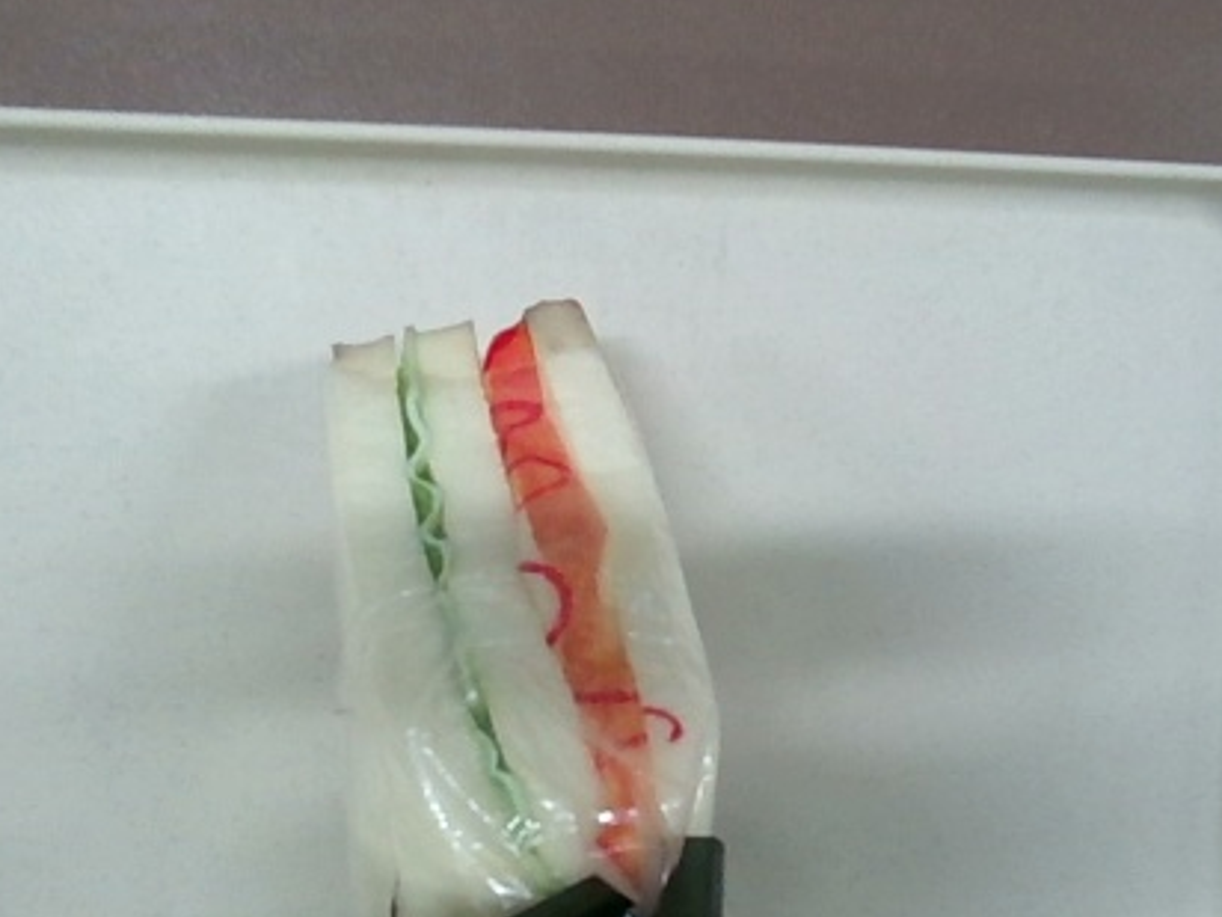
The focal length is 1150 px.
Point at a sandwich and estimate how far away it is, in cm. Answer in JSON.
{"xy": [520, 606], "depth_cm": 16.0}
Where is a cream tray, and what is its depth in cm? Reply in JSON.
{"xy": [1024, 544], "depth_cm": 26.7}
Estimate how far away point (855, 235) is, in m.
0.250
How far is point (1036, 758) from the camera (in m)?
0.275
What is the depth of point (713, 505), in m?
0.250
